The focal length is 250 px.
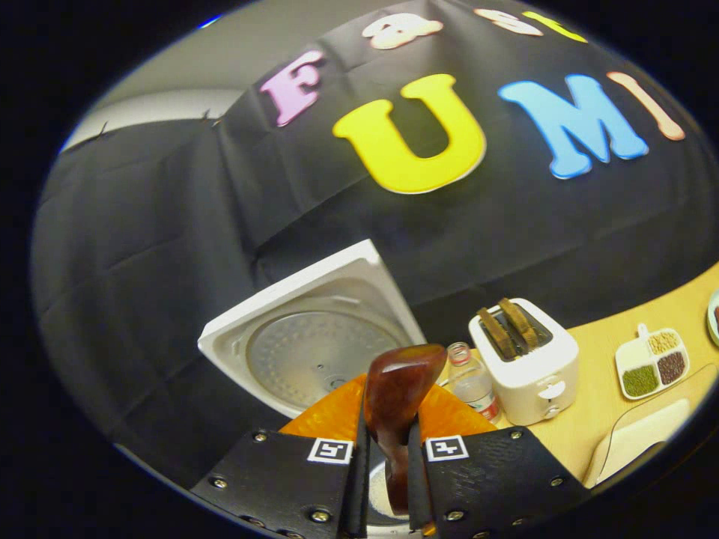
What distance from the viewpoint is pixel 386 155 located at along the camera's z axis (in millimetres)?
525

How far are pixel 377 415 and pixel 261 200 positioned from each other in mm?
877

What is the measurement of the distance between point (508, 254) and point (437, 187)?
0.24 m

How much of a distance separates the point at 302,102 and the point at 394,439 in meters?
0.89

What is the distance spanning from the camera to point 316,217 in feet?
2.27

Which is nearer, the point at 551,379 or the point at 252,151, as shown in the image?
the point at 551,379

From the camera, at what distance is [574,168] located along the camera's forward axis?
32.8 centimetres

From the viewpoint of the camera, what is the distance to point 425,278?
0.59m

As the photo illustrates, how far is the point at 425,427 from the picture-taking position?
73 millimetres

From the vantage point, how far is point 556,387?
0.18m

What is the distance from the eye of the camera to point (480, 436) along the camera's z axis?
57 millimetres

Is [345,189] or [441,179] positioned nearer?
[441,179]

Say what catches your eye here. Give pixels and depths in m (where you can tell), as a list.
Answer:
- water bottle (470, 385)
- cooker lid (302, 352)
- white toaster (530, 367): 0.208 m
- clear rice container (642, 438)

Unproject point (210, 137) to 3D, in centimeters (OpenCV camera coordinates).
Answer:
(-77.0, -74.6, 86.2)

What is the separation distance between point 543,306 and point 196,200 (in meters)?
1.37

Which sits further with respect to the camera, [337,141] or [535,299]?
[337,141]

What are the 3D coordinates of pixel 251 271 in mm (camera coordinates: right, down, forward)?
(-398, 6, 825)

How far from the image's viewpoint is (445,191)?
1.638 feet
